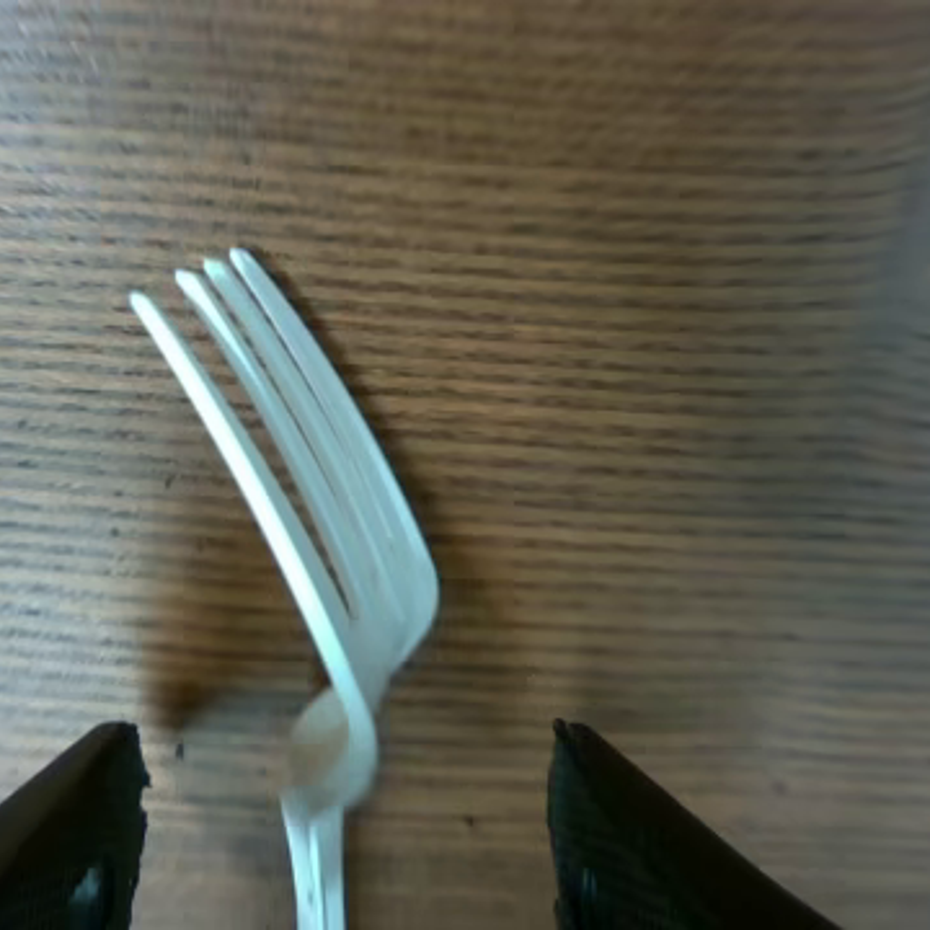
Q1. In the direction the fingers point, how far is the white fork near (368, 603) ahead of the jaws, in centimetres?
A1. The white fork near (368, 603) is 0.8 centimetres ahead.

